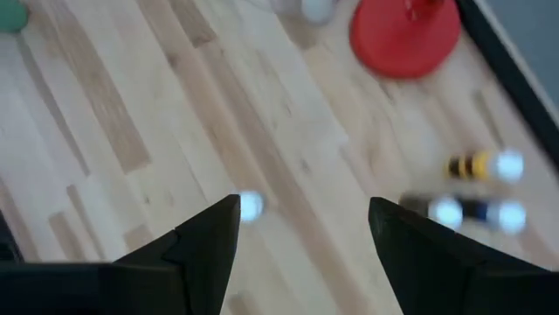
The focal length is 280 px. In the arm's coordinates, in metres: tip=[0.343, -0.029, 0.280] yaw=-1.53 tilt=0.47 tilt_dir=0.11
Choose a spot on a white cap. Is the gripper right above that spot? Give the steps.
White cap: pixel (445, 208)
Spot straight below the gripper: (295, 194)
Offset right in the picture ~ 0.158 m
Offset up in the picture ~ -0.013 m
Picture right, in the arm's axes = (cos(yaw), sin(yaw)) = (cos(-1.53), sin(-1.53)) = (0.041, -0.999)
Picture up, in the arm's axes = (-sin(yaw), cos(yaw)) = (0.999, 0.041)
Move = offset right * picture right + offset up * picture up = 0.158 * (0.041, -0.999) + (-0.013) * (0.999, 0.041) = (-0.007, -0.158) m
Target = tip + move = (0.343, -0.029) + (-0.007, -0.158) = (0.336, -0.187) m
Length of the move = sqrt((-0.007)**2 + (-0.158)**2) = 0.158 m
Lined up (within 0.02 m)? 0.158 >= 0.02, so no
